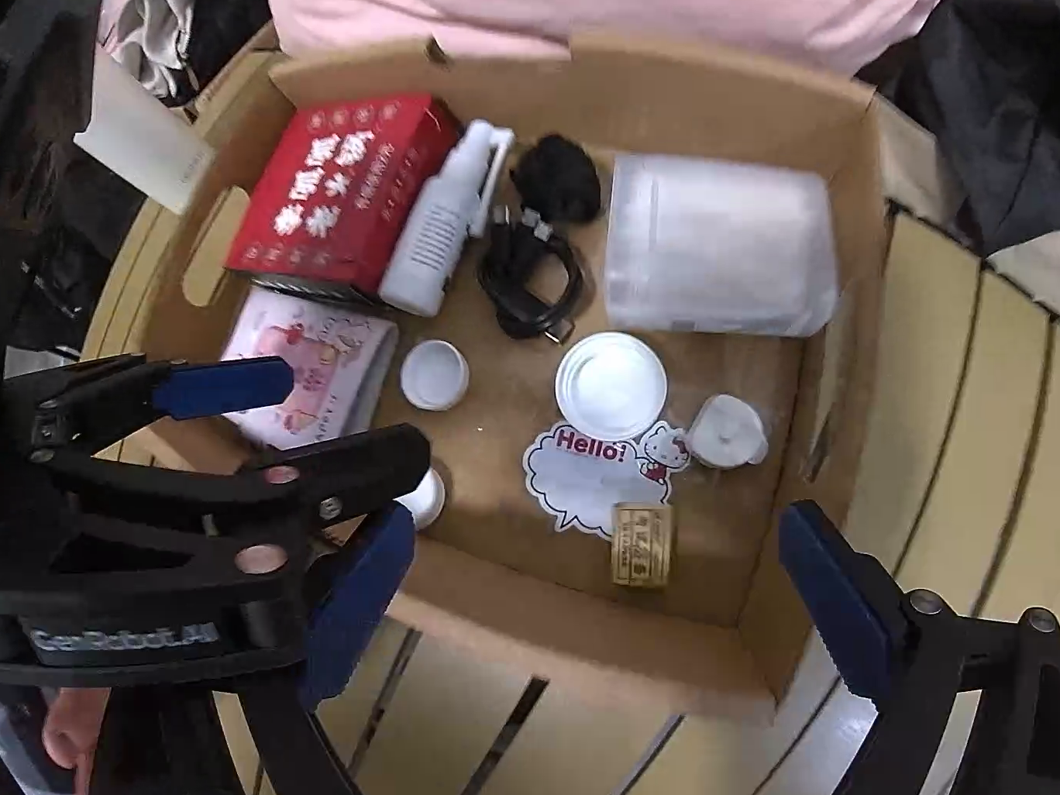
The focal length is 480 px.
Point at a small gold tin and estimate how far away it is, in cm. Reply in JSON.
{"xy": [642, 544], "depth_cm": 17.3}
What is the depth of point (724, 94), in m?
0.16
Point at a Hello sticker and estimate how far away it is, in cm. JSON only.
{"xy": [597, 473], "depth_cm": 18.5}
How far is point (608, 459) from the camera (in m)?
0.18
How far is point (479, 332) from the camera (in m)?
0.20
